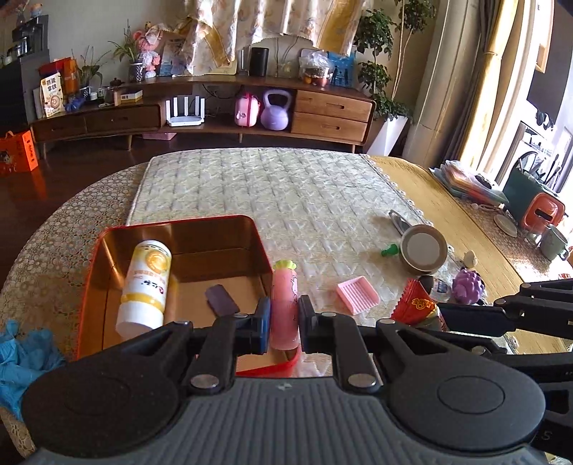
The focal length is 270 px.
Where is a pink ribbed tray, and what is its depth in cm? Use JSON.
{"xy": [357, 293], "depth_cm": 32.0}
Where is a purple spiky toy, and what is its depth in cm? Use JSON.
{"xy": [468, 286], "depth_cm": 30.1}
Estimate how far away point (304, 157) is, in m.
0.598
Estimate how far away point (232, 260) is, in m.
0.327
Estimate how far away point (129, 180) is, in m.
0.456
